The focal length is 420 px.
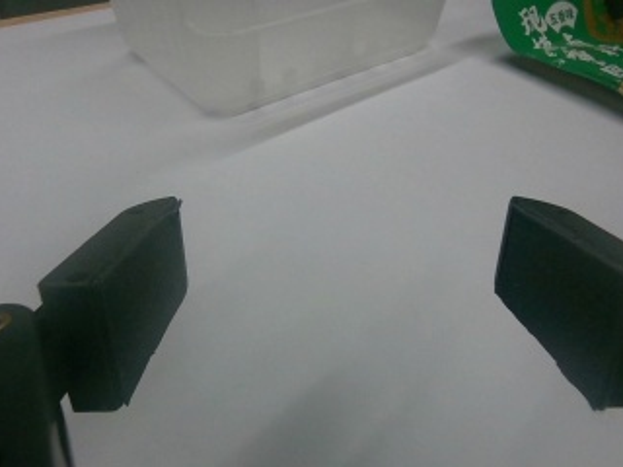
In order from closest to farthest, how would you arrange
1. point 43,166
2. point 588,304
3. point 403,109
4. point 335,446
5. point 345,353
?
point 588,304 < point 335,446 < point 345,353 < point 43,166 < point 403,109

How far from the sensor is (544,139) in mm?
272

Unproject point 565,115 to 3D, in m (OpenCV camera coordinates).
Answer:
(0.180, -0.084, 0.296)

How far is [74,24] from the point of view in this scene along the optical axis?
14.42 inches

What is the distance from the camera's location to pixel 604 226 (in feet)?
0.702

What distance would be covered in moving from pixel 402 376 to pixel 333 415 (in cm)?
2.9

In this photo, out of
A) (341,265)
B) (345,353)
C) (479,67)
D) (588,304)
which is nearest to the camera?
(588,304)

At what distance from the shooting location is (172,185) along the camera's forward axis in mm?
216

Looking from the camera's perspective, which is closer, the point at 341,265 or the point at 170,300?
the point at 170,300

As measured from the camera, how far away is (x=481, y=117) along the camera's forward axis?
28.5 cm

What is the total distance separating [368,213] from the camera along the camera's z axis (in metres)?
0.212

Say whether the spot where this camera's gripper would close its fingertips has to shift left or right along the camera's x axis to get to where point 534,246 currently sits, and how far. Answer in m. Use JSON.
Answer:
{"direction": "right", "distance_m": 0.040}

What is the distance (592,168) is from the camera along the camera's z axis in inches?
9.91

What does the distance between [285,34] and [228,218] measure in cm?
12.3

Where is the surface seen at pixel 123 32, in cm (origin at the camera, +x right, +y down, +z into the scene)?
(-13.8, -14.8, 31.0)

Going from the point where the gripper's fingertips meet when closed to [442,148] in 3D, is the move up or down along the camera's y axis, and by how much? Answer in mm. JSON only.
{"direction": "up", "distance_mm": 47}

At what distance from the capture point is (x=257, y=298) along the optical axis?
0.170m

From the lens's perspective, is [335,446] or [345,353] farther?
[345,353]

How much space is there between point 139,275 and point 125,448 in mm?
76

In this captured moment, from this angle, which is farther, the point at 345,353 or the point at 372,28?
the point at 372,28

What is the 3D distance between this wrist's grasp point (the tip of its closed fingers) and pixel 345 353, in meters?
0.068

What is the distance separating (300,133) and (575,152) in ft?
0.568

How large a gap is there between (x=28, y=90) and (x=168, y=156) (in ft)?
0.419

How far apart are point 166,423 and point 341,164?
6.23 inches

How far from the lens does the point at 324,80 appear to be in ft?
0.969

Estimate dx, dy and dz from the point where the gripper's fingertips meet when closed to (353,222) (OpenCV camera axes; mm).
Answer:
(15, -1, 99)

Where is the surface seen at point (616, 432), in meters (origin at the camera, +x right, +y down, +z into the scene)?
(0.101, 0.066, 0.138)
